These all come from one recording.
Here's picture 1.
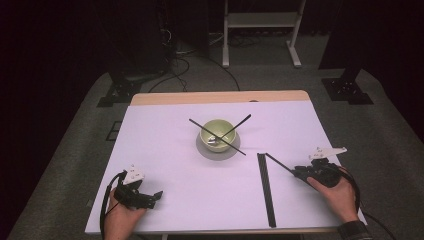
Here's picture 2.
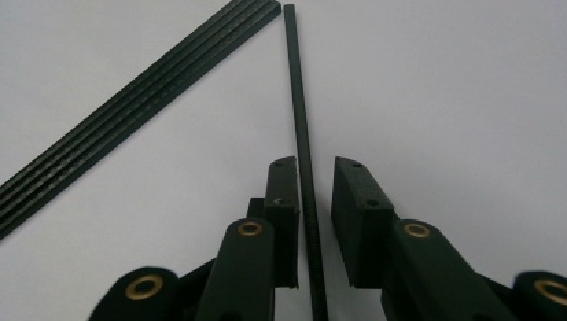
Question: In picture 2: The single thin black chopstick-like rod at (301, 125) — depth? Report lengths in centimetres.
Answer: 13.4 cm

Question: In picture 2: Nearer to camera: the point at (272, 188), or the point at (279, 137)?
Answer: the point at (272, 188)

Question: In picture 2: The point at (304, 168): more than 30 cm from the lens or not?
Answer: no

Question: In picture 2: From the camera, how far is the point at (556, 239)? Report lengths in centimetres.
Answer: 10.7 cm

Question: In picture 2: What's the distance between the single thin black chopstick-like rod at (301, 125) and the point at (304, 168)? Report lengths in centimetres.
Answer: 2.1 cm

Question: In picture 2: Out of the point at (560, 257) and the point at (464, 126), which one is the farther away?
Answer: the point at (464, 126)

